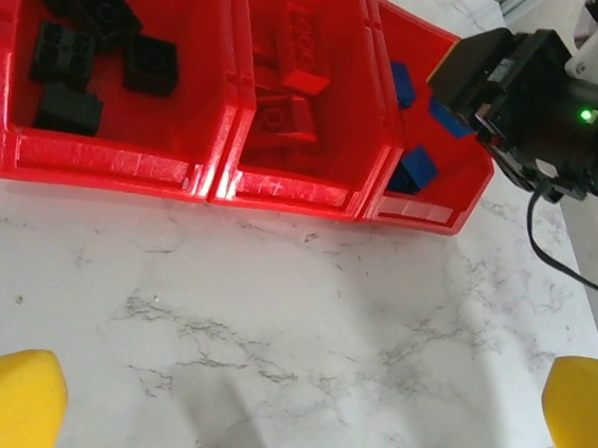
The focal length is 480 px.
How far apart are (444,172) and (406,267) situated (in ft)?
0.311

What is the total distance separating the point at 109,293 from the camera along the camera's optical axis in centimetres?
27.6

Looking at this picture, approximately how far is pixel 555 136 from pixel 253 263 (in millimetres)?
203

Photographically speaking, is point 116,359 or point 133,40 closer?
point 116,359

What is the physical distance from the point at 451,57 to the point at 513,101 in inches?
2.62

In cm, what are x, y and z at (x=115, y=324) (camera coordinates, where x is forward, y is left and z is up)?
(27.3, 10.5, -5.7)

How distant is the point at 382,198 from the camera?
0.363 m

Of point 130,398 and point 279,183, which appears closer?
point 130,398

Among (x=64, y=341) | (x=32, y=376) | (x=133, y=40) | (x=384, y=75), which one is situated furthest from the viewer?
(x=384, y=75)

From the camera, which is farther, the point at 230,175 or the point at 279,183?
the point at 279,183

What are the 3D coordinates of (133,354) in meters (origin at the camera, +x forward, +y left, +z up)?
(0.273, 0.095, -0.075)

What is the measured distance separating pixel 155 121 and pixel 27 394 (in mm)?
264

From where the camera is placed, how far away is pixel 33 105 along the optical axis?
277mm

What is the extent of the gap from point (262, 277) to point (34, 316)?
14.3 cm

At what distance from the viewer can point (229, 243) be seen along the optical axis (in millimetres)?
331

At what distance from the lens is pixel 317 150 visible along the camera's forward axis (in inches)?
14.78

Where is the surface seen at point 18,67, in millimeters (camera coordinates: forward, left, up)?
(279, 164, 92)

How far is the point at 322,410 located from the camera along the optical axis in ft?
1.083

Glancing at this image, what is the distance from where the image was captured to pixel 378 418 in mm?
355

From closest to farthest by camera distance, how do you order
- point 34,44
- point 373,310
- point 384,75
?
point 34,44 < point 384,75 < point 373,310

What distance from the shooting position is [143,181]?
276mm

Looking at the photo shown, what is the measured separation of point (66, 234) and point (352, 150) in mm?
203

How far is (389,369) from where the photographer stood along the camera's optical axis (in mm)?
376
